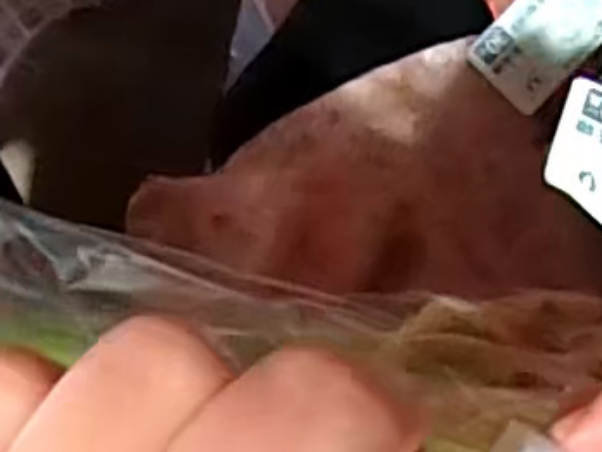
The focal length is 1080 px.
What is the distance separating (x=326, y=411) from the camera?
130mm

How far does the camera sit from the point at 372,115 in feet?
1.385

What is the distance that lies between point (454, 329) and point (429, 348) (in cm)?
1.1

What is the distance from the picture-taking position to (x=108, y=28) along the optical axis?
2.249ft

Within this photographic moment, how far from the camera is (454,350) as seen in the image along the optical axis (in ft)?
1.017

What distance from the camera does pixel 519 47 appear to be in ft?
1.171

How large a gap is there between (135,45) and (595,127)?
0.512m

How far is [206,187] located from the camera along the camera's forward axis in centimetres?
43.3

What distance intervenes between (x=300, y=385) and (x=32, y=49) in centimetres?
58.2

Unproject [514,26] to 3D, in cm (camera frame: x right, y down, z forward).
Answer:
(7.2, -6.7, 35.6)

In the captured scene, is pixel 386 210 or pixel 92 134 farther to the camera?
pixel 92 134

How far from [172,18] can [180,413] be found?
0.586 m

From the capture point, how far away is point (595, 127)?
218 millimetres

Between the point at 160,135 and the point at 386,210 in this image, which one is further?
the point at 160,135

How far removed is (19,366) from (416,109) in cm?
29.1

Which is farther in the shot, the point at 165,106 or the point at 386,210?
the point at 165,106

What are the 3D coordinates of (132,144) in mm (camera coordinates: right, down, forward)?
(-108, -53, 711)

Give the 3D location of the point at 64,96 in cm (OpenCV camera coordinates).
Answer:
(-14.6, -8.1, 69.1)

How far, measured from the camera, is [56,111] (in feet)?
2.265

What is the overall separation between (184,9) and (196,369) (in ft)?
1.913

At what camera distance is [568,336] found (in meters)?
0.343
